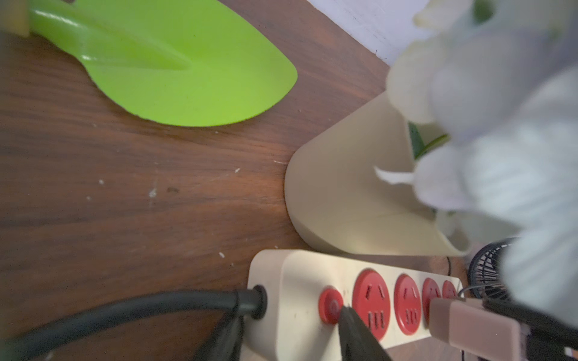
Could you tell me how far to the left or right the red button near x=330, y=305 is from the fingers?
1.9 cm to the right
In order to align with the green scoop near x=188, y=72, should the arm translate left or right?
Left
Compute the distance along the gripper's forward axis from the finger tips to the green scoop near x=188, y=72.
5.8 cm
